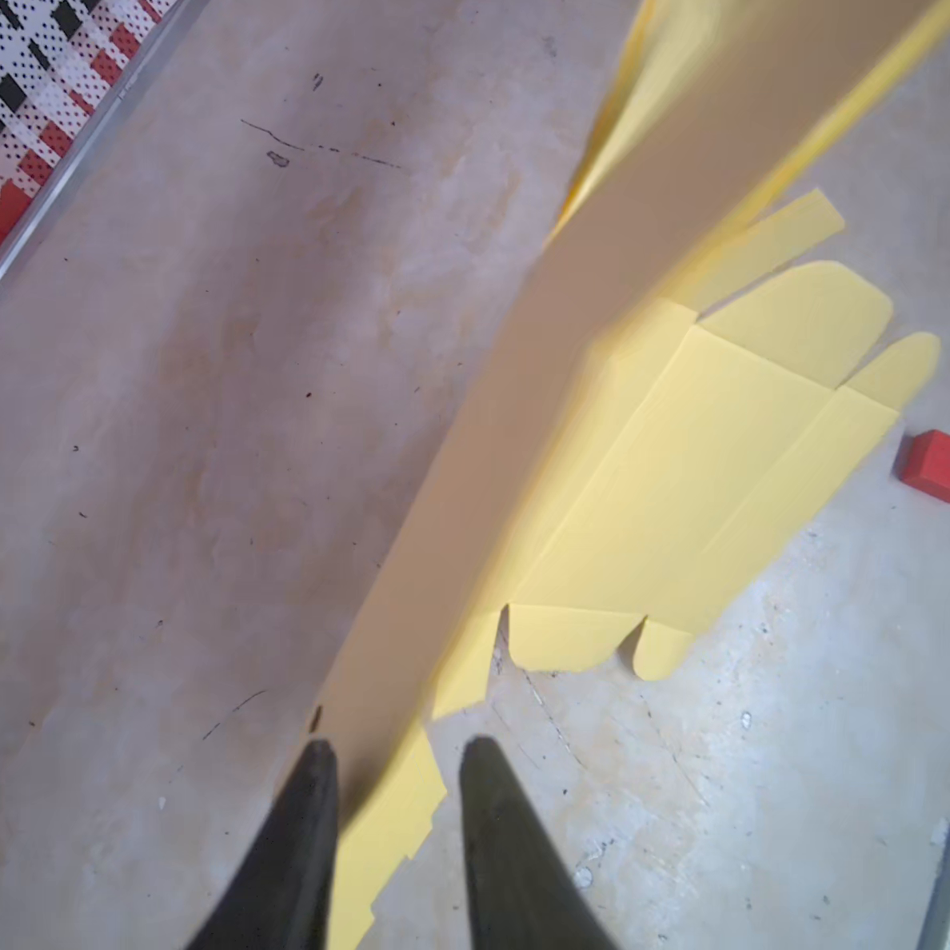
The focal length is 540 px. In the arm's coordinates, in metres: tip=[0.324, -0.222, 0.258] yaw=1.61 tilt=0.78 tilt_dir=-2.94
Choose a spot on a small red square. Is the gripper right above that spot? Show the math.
Small red square: at (945, 461)
Spot straight below the gripper: (457, 681)
Gap right in the picture ≈ 0.290 m
Gap up in the picture ≈ 0.115 m
Picture right, in the arm's axes = (cos(yaw), sin(yaw)) = (cos(1.61), sin(1.61)) = (-0.039, 0.999)
Picture up, in the arm's axes = (-sin(yaw), cos(yaw)) = (-0.999, -0.039)
Move = gap right · picture right + gap up · picture up = 0.290 · (-0.039, 0.999) + 0.115 · (-0.999, -0.039) = (-0.126, 0.285) m
Target = tip + move = (0.324, -0.222) + (-0.126, 0.285) = (0.198, 0.063) m
Distance to move = √((-0.126)² + 0.285²) = 0.312 m
Lined up (within 0.02 m)? 0.312 ≥ 0.02, so no
